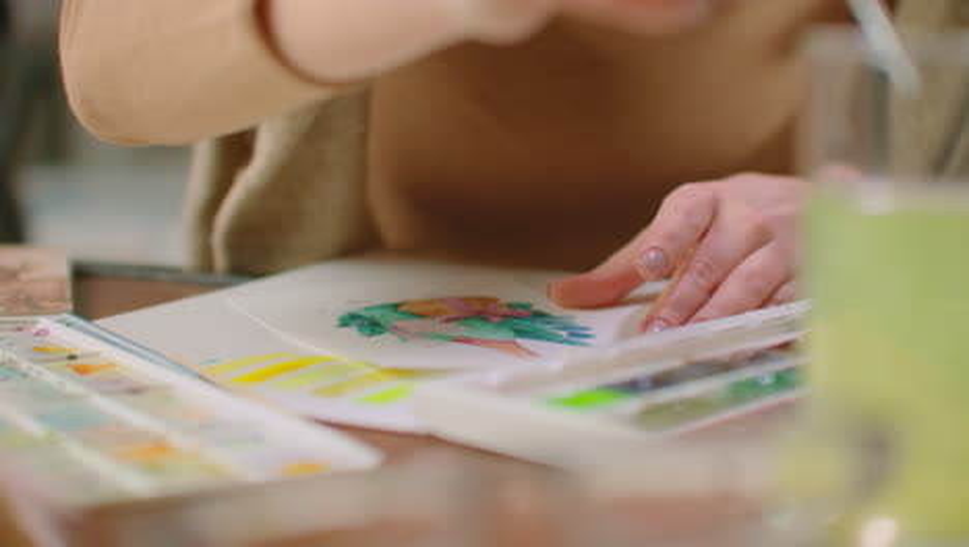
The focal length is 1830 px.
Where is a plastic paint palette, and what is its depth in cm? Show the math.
Location: (624, 392)
Opposite edges: (433, 429), (802, 359)
Apparent size = √((802 − 433)² + (429 − 359)²) = 376 px
True size ≈ 16.5 cm
Distance = focal length × true size ÷ apparent size = 1830 × 16.5 ÷ 376 = 80.3 cm
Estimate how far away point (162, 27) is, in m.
0.996
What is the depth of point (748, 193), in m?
1.065
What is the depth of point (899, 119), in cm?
69.9
